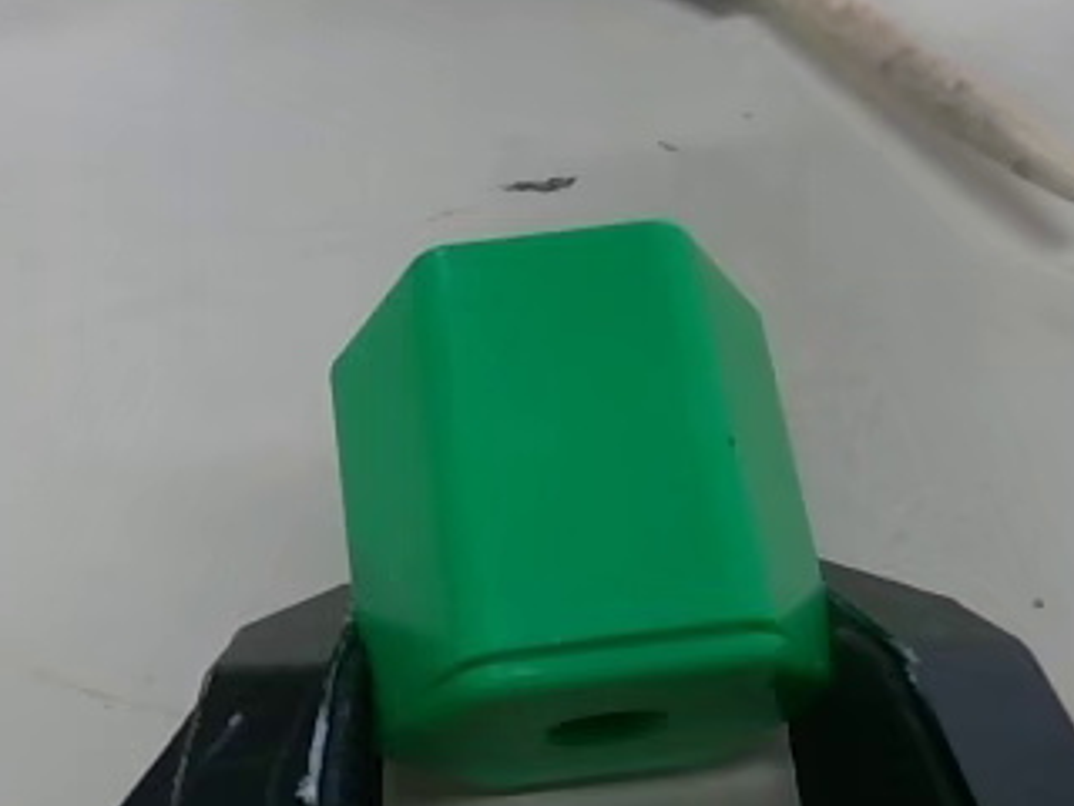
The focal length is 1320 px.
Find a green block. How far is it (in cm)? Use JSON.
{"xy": [582, 562], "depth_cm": 7.7}
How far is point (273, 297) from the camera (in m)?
0.118
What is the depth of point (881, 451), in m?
0.109
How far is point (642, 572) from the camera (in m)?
0.076
